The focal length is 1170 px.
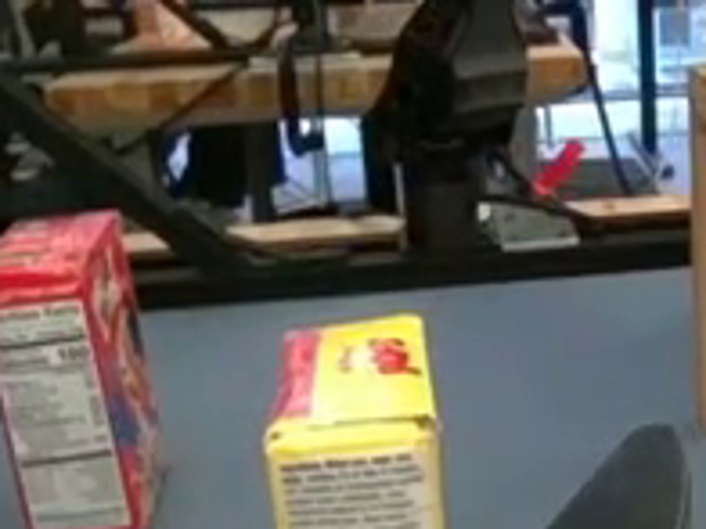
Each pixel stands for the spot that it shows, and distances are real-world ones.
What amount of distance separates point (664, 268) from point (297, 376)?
1.644 ft

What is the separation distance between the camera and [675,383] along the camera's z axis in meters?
0.586

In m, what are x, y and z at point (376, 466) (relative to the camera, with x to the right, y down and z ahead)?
(0.007, 0.049, 0.290)

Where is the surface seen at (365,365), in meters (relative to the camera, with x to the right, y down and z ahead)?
(0.005, 0.027, 0.322)

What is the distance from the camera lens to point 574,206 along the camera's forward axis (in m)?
0.827

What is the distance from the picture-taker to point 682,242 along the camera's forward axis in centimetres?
77.3

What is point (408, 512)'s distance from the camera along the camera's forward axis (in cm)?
29.3

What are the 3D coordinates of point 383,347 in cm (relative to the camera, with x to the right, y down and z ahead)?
(1.0, 2.3, 33.0)

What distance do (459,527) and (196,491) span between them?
12.6 centimetres

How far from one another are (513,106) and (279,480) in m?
0.470

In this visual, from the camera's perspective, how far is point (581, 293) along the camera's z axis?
2.431ft

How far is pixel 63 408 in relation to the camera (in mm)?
482

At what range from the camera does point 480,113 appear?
2.362 feet

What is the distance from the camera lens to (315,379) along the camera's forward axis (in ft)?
1.047

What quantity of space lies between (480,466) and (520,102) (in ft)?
0.927

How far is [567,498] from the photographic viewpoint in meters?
0.489

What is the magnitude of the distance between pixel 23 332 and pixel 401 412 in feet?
0.725
